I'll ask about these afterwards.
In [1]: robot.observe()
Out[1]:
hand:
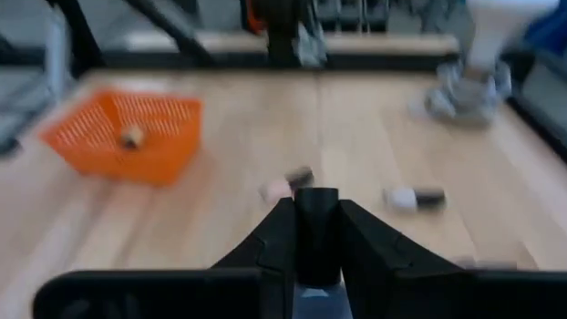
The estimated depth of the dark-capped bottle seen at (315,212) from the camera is 0.098 m.
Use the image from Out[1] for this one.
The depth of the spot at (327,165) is 0.360 m.
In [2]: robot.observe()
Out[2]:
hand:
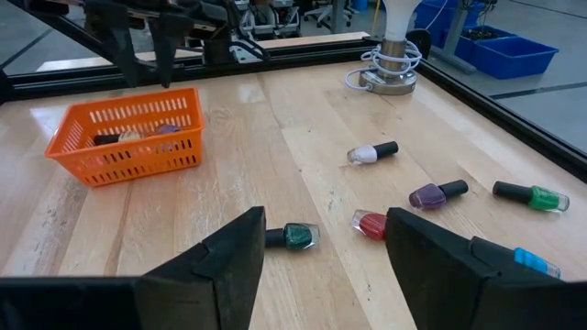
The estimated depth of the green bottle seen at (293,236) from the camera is 0.257 m.
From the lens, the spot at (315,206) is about 0.304 m away.
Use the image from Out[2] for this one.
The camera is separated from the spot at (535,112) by 2.055 m.
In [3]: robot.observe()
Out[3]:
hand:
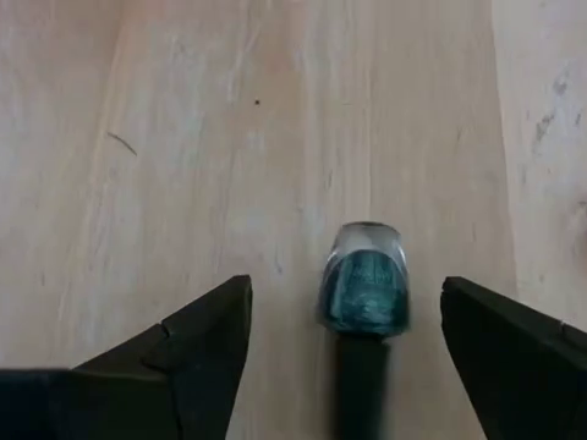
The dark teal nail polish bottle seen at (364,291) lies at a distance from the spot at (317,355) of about 0.028 m.
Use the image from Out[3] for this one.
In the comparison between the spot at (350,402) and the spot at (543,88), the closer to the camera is the spot at (350,402).
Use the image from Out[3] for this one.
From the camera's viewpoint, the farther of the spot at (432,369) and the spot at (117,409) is the spot at (432,369).
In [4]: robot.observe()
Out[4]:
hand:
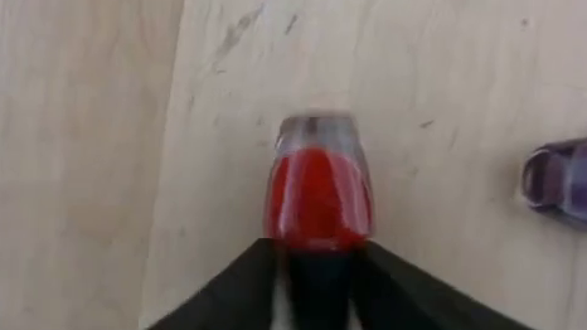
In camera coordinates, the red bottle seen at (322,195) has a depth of 0.087 m.
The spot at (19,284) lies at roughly 0.080 m from the camera.
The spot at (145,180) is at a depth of 0.078 m.
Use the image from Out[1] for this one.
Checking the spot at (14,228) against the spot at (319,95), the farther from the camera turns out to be the spot at (319,95).
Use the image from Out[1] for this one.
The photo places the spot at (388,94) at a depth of 0.485 m.
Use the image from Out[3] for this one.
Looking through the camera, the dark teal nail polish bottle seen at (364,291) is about 0.101 m away.
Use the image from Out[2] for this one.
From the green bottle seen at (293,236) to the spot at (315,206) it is 0.056 m.
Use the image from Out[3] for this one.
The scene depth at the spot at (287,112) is 0.137 m.
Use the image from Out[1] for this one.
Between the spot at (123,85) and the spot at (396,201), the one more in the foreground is the spot at (396,201).
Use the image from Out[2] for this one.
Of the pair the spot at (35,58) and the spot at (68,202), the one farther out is the spot at (35,58).
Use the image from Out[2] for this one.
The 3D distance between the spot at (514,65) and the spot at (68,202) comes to 3.051 m.
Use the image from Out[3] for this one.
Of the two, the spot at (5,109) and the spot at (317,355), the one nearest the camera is the spot at (317,355).
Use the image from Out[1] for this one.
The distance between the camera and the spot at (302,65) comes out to 0.541 m.
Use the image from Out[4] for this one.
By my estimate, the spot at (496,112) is 0.080 m from the camera.
